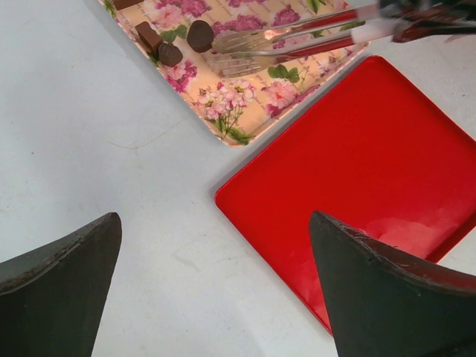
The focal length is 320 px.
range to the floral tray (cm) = 36.4
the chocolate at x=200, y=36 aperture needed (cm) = 3.0
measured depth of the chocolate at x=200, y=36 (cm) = 36.0
